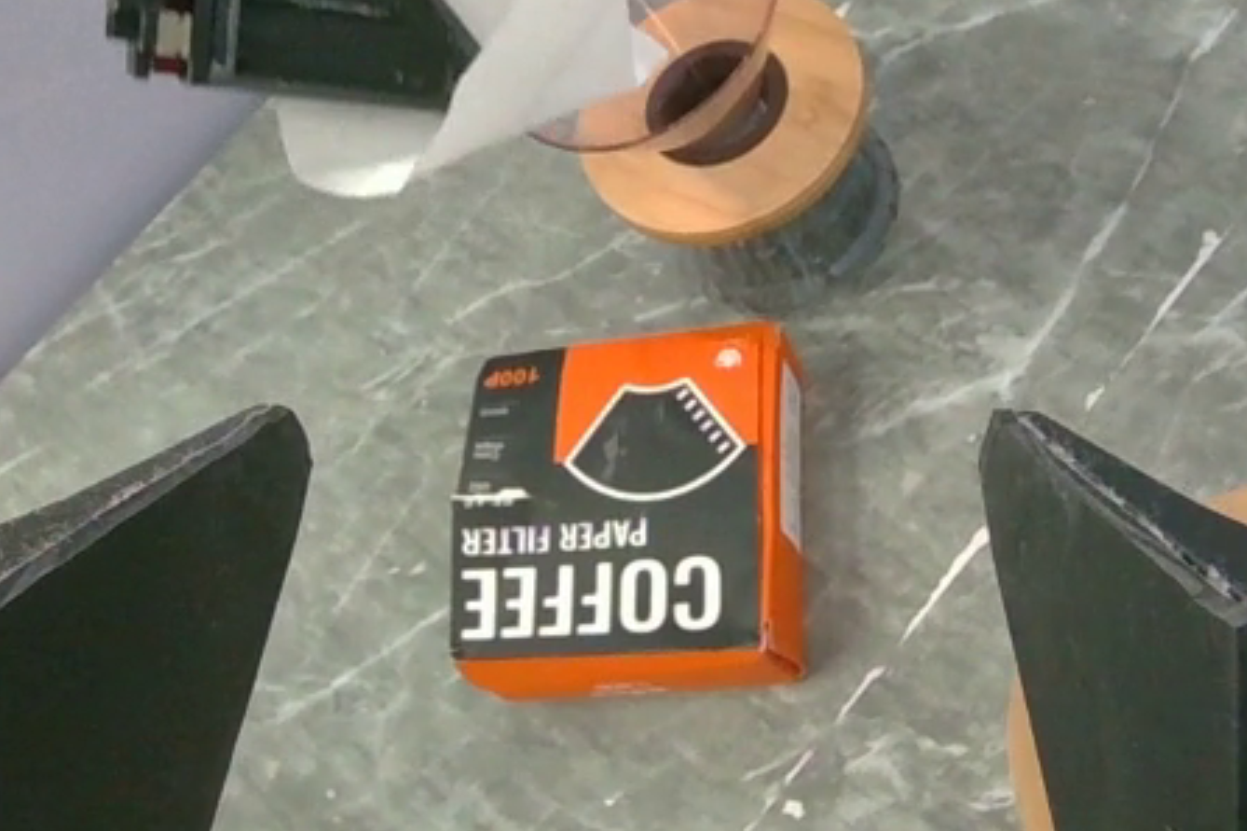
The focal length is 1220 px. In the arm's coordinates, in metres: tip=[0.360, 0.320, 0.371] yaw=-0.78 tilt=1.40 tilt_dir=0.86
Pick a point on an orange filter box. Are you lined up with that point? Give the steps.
Orange filter box: at (630, 513)
Where the gripper would land if lowered straight down: (1014, 797)
Gap right in the picture ≈ -0.129 m
Gap up in the picture ≈ 0.102 m
Picture right, in the arm's axes = (cos(yaw), sin(yaw)) = (cos(-0.78), sin(-0.78)) = (0.711, -0.703)
Picture up, in the arm's axes = (-sin(yaw), cos(yaw)) = (0.703, 0.711)
Move = gap right * picture right + gap up * picture up = -0.129 * (0.711, -0.703) + 0.102 * (0.703, 0.711) = (-0.020, 0.163) m
Target = tip + move = (0.360, 0.320) + (-0.020, 0.163) = (0.340, 0.483) m
Distance to move = sqrt((-0.020)^2 + 0.163^2) = 0.164 m
Lined up (within 0.02 m)? 0.164 >= 0.02, so no
